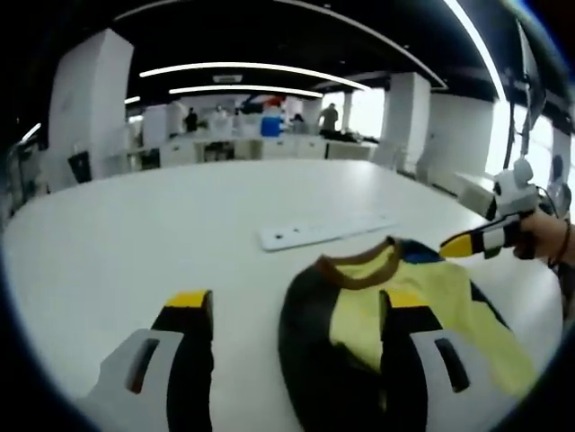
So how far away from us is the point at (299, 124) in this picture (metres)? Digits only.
4.12

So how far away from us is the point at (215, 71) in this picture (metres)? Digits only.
4.11

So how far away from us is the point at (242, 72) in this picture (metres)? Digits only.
4.46

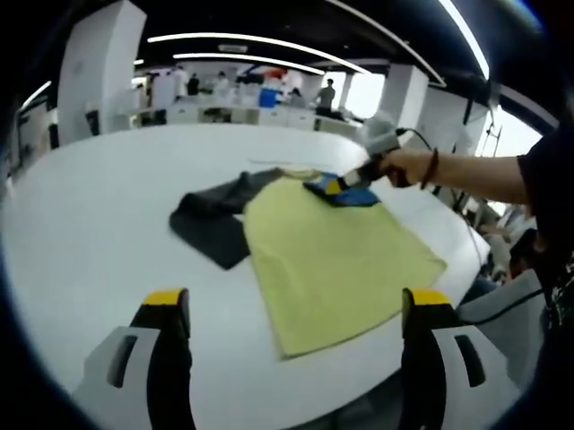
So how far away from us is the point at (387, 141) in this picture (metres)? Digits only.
0.29

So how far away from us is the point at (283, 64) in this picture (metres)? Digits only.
5.02

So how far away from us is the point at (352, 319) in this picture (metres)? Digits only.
0.20

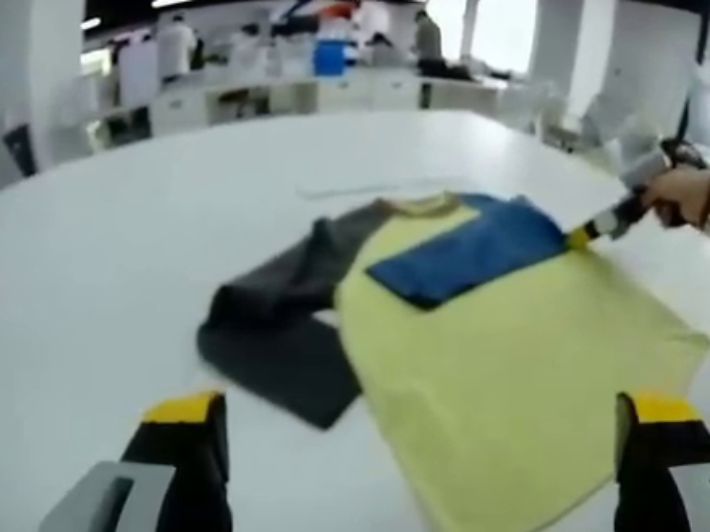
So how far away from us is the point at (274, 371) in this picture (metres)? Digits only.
0.26

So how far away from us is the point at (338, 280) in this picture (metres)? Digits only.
0.35

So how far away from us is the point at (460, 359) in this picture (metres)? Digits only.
0.27

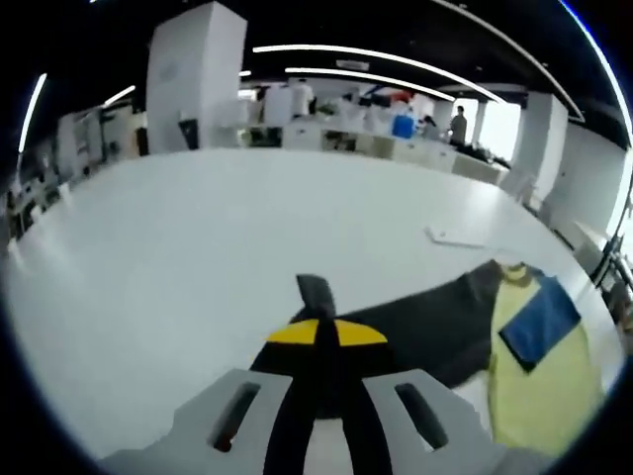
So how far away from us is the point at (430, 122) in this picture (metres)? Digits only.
3.73

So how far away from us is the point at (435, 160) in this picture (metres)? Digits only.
2.03

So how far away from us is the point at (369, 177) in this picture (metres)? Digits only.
0.62

